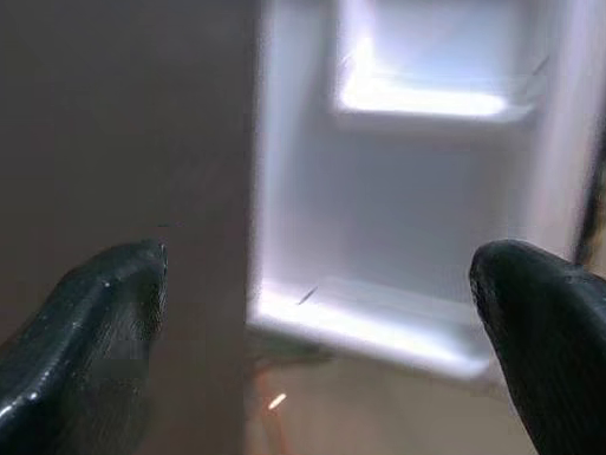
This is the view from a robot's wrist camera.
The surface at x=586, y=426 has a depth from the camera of 6.9 centimeters.
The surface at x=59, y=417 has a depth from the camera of 6.0 centimeters.
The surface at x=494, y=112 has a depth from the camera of 49.1 centimeters.
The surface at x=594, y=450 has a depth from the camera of 6.8 centimeters.
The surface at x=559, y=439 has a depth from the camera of 7.5 centimeters.
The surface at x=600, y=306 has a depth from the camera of 7.0 centimeters.
